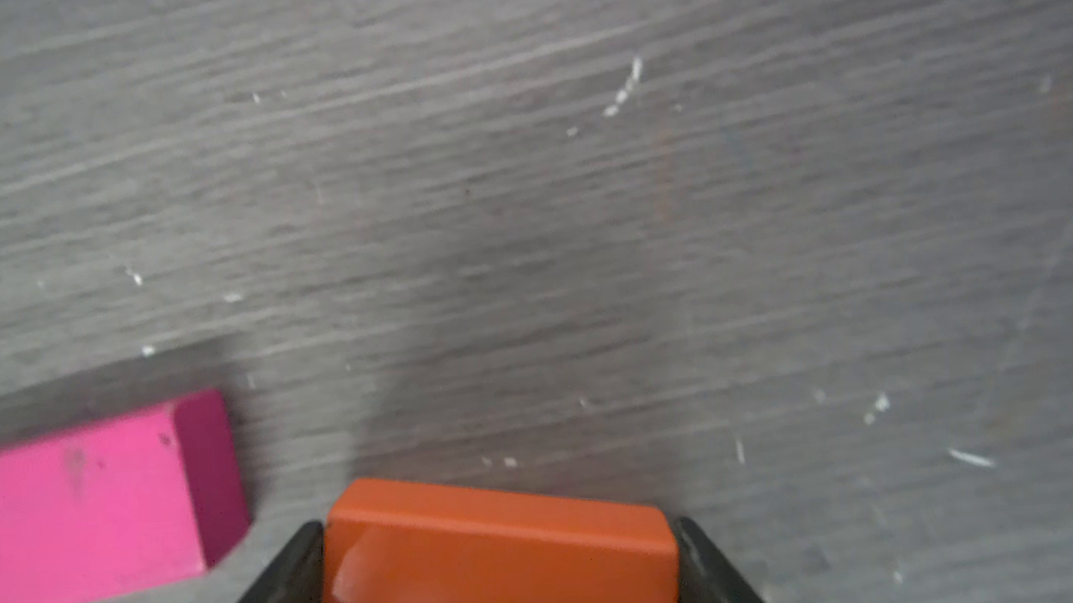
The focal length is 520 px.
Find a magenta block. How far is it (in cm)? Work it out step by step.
Position in the image: (93, 512)
Opposite edges: (46, 437), (87, 601)
Span in the image = sqrt((87 - 46)^2 + (601 - 437)^2) = 169 px
True span: about 2.9 cm
Distance from the camera = focal length * true span / span in the image = 520 * 2.9 / 169 = 8.9 cm
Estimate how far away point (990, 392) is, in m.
0.09
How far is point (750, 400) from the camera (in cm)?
9.6
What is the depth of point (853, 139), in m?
0.10
